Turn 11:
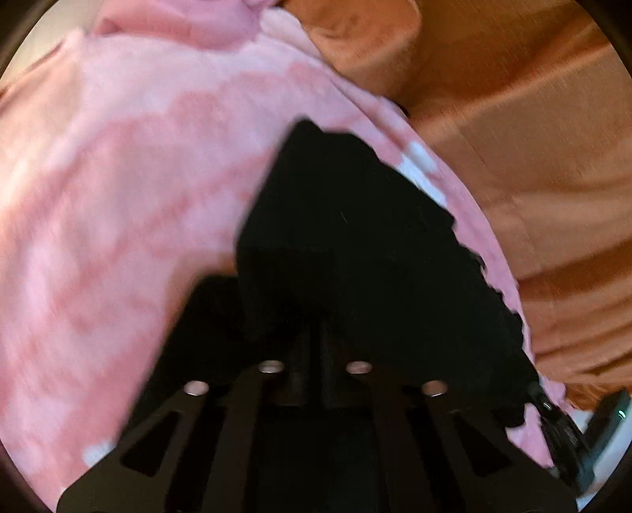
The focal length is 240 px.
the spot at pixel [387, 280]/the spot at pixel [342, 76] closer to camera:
spot at pixel [387, 280]
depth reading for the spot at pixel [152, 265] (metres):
0.09
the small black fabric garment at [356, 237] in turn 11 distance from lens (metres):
0.15
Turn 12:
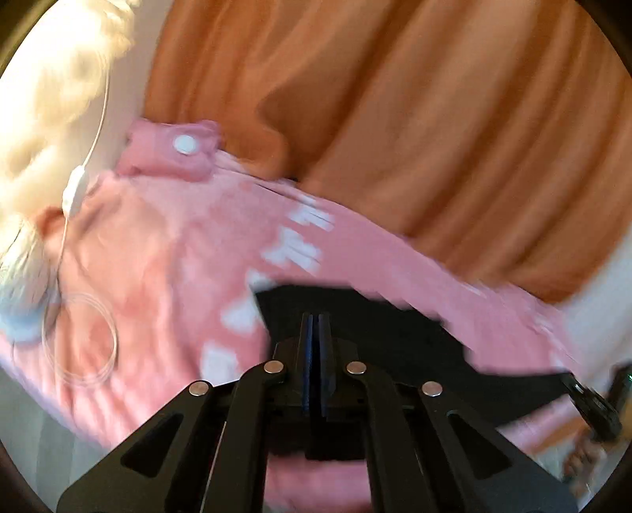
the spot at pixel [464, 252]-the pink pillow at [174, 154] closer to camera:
pink pillow at [174, 154]
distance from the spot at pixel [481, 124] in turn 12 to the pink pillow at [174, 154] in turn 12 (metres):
0.70
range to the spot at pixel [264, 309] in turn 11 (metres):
0.11
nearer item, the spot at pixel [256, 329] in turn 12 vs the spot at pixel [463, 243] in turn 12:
spot at pixel [256, 329] in turn 12
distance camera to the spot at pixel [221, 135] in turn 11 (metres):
0.13
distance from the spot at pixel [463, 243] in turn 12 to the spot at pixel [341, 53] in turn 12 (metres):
0.58
